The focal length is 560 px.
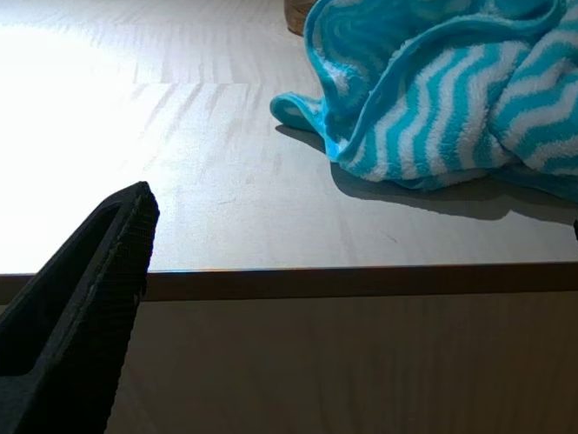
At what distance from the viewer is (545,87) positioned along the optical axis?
268mm

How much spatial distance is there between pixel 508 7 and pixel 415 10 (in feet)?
0.190

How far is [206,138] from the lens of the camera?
35.9cm

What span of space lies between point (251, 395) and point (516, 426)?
0.172 metres

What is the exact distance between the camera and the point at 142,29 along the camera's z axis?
51.6 centimetres

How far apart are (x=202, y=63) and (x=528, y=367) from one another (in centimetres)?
32.8

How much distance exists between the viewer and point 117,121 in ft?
1.241

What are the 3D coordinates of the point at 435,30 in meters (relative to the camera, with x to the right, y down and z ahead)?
(0.078, -0.100, 0.294)

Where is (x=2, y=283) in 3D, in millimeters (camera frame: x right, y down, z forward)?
(-132, 31, 265)

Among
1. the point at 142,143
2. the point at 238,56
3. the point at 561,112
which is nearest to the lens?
the point at 561,112

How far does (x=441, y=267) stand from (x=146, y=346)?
155mm

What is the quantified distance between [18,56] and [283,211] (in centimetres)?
29.9

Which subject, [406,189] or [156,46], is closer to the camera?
[406,189]

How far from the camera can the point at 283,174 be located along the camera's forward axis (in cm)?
32.7

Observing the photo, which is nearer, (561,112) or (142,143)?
(561,112)

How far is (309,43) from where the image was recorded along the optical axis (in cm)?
30.8

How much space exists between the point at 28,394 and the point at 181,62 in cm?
41.6

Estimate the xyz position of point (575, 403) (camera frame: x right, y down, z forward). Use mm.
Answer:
(178, 115, 332)

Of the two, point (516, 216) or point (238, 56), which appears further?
point (238, 56)

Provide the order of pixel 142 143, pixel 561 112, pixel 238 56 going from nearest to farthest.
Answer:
pixel 561 112 → pixel 142 143 → pixel 238 56

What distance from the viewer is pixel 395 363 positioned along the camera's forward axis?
11.99 inches

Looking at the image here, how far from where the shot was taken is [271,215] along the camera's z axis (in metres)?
0.296

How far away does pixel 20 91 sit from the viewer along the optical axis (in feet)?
1.360
